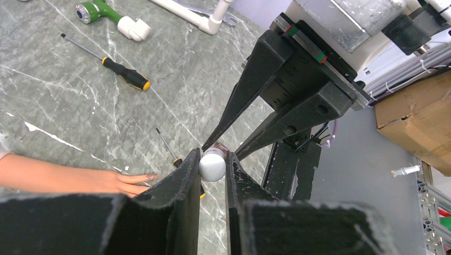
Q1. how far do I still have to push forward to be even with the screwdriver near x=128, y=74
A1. 28.6 cm

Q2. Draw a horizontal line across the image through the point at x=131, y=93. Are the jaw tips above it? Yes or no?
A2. no

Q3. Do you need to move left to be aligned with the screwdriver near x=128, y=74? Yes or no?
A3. yes

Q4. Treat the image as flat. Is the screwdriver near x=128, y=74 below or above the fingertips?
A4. above

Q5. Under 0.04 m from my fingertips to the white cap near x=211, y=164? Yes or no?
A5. yes

